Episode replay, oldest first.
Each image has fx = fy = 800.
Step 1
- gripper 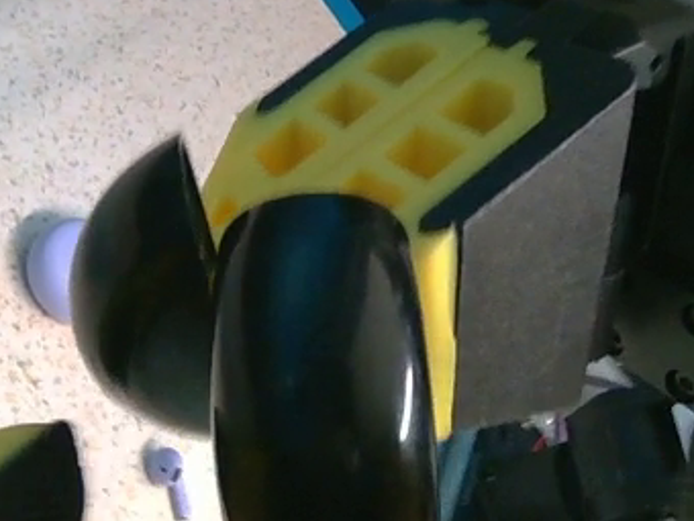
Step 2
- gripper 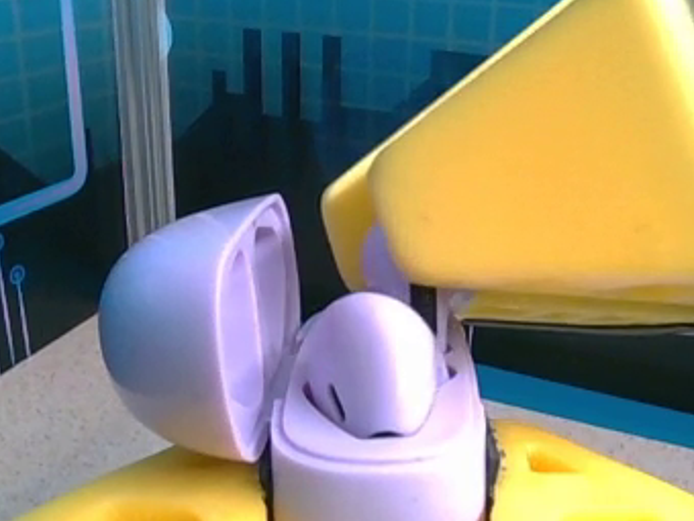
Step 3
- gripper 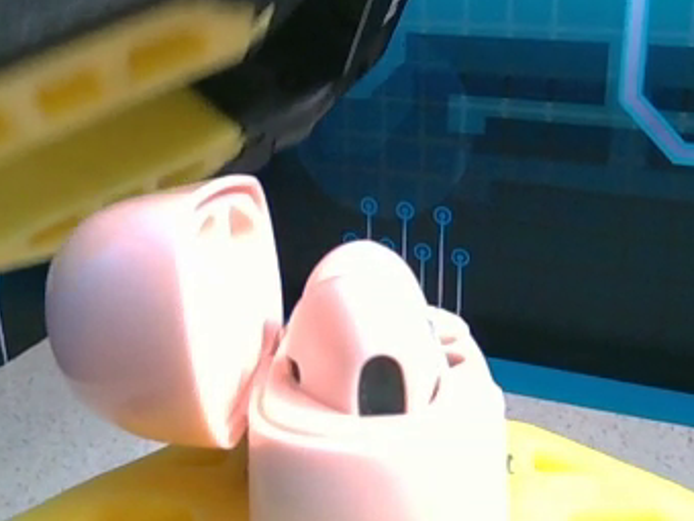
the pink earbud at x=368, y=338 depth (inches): 3
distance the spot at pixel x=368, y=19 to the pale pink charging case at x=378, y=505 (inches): 3
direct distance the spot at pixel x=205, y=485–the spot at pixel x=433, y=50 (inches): 25
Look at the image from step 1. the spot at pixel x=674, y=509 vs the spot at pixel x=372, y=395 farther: spot at pixel x=674, y=509
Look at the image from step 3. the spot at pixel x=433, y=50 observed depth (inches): 27
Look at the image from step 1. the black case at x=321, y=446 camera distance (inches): 3
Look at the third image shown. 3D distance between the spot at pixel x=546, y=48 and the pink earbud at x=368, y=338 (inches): 25
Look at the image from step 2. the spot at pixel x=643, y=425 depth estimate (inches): 27
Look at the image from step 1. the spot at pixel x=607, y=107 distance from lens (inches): 4
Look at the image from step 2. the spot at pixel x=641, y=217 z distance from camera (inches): 3
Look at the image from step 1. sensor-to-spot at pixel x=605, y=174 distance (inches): 4
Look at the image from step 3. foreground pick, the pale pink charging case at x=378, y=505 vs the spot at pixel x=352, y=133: pale pink charging case at x=378, y=505
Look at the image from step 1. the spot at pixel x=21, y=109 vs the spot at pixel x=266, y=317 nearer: spot at pixel x=266, y=317
